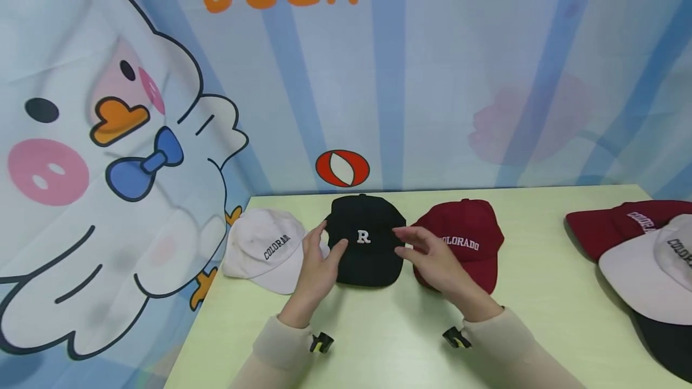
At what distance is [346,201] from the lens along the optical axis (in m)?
0.645

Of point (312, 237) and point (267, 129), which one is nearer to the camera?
point (312, 237)

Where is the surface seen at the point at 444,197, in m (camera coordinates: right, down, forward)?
(0.269, 0.008, 0.772)

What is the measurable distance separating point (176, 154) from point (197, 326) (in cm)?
36.3

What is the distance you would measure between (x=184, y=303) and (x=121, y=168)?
30.1 centimetres

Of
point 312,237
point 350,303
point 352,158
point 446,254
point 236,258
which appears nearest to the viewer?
point 446,254

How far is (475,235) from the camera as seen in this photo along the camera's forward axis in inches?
21.68

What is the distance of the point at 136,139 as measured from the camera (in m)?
0.410

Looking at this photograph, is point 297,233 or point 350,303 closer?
point 350,303

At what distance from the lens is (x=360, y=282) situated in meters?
0.578

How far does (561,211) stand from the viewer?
0.638m

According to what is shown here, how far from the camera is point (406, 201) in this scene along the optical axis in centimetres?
83.6

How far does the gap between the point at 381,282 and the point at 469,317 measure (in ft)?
0.685

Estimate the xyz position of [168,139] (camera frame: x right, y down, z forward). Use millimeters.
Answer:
(-302, -103, 472)

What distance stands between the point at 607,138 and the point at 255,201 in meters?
0.871

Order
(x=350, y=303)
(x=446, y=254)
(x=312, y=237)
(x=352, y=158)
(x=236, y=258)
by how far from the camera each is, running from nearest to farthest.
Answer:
1. (x=446, y=254)
2. (x=312, y=237)
3. (x=350, y=303)
4. (x=236, y=258)
5. (x=352, y=158)

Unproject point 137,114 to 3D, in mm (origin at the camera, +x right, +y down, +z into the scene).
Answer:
(-305, -129, 406)

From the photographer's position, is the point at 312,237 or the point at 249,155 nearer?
the point at 312,237

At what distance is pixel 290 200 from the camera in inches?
31.28

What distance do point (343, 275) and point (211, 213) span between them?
1.057 ft

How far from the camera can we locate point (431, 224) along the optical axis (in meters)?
0.603

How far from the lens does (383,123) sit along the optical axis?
0.614m

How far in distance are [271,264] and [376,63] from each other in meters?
0.495
